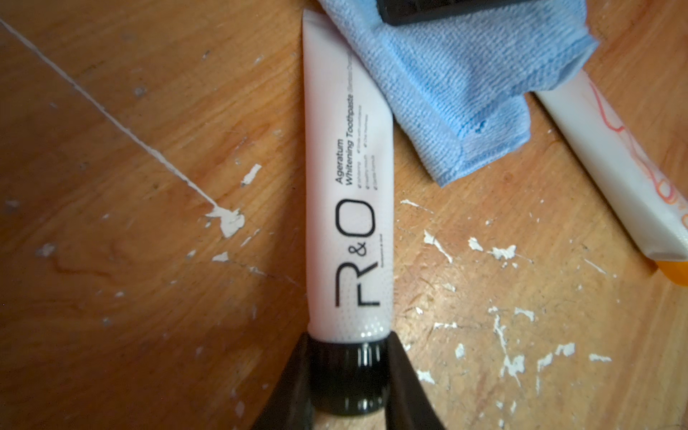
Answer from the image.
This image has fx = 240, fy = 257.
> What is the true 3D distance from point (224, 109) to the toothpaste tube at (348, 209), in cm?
6.9cm
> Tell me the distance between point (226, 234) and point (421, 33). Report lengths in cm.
12.2cm
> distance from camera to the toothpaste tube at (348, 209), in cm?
9.0cm
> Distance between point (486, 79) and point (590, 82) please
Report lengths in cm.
10.5cm
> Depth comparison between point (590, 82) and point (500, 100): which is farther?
point (590, 82)
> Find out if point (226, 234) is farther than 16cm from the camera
no
